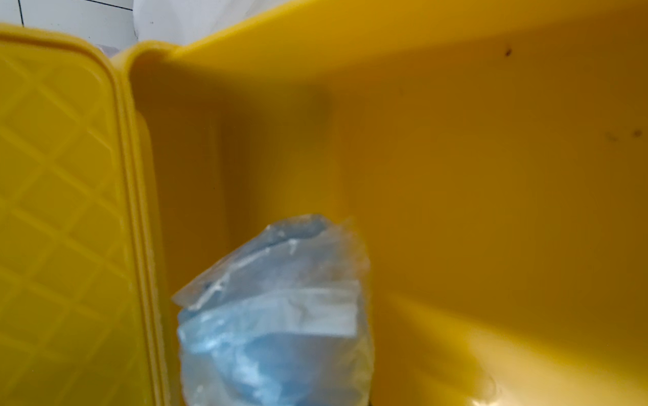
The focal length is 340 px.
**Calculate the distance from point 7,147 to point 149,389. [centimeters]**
6.2 centimeters

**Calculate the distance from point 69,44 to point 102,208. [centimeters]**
3.2 centimeters

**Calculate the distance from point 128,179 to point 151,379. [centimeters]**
4.9 centimeters

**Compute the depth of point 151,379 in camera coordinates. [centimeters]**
8.8 centimeters

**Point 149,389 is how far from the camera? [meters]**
0.088 meters

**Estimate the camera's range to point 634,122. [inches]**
4.1 inches

